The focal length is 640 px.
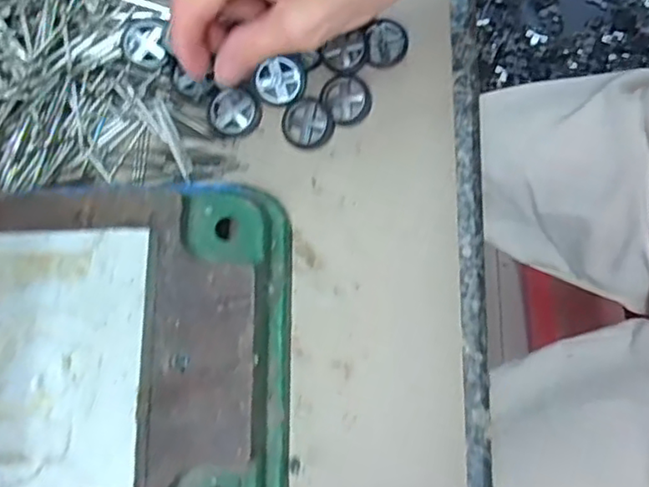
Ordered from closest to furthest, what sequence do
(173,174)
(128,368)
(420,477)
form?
(128,368)
(420,477)
(173,174)

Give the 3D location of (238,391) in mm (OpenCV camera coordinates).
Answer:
(-35, 62, 283)

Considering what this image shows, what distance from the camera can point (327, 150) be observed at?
334mm

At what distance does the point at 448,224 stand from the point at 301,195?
7.7cm

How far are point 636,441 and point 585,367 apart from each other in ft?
0.29

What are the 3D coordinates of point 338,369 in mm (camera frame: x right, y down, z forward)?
(8, 60, 317)

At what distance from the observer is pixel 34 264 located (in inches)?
11.46

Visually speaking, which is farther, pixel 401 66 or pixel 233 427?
pixel 401 66

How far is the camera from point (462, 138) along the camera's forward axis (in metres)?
0.33

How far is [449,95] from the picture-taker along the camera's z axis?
1.085 feet

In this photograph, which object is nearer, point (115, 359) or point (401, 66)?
point (115, 359)

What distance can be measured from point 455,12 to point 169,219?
18.7cm

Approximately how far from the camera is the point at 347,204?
1.081 ft

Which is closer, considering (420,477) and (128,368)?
(128,368)

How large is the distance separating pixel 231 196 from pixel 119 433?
4.36 inches

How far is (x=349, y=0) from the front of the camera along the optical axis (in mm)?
258

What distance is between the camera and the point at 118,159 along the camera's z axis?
1.137 ft

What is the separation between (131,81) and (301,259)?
0.13 m

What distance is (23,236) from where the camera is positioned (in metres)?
0.29

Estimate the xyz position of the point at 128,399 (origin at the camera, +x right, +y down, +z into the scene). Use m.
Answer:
(-0.079, 0.062, 0.277)

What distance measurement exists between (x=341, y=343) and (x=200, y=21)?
0.17 meters

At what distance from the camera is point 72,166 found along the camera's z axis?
1.147 feet

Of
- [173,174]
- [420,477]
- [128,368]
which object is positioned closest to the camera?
[128,368]
